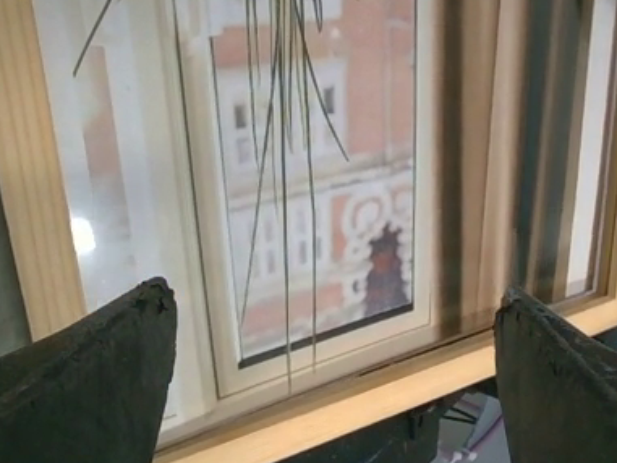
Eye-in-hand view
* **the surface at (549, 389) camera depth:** 10.3 cm
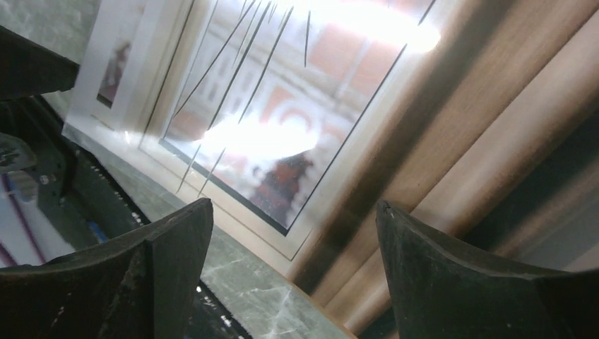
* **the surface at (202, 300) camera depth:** 25.0 cm
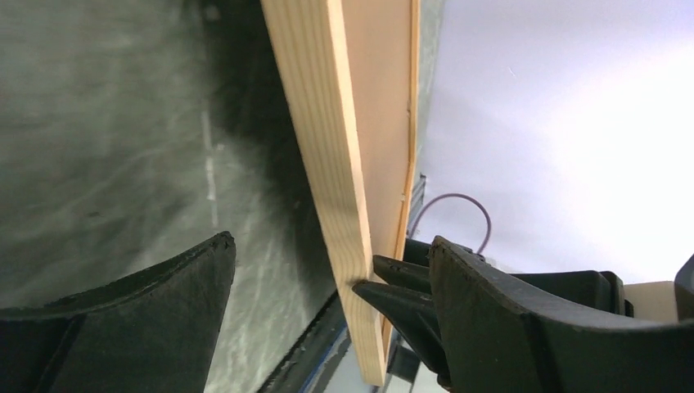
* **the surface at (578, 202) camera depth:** 69.4 cm
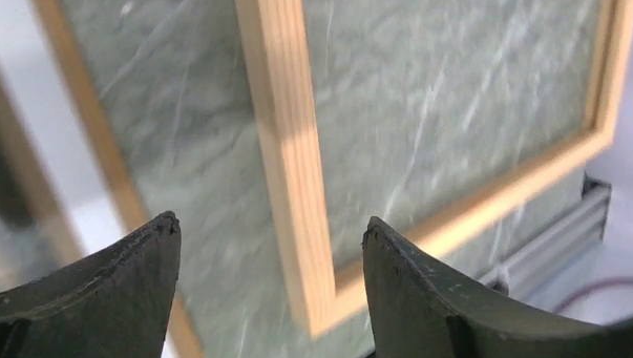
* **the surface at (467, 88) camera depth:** 29.7 cm
